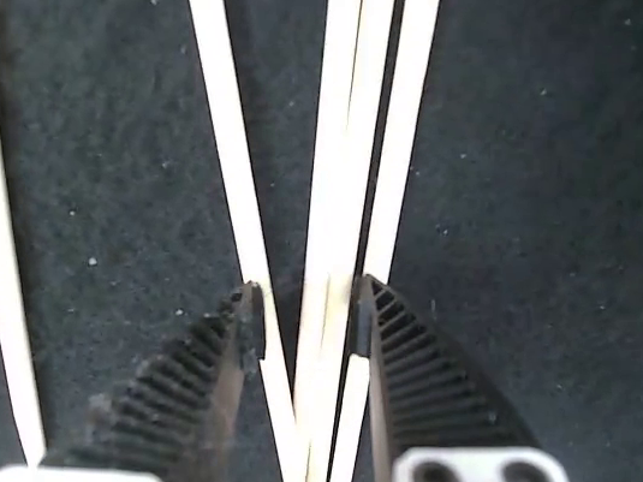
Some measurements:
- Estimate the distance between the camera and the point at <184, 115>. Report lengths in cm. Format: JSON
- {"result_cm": 11.5}
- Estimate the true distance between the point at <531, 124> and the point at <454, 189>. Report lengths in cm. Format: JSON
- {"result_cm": 2.1}
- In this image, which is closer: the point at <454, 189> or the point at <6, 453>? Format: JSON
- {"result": "point at <454, 189>"}
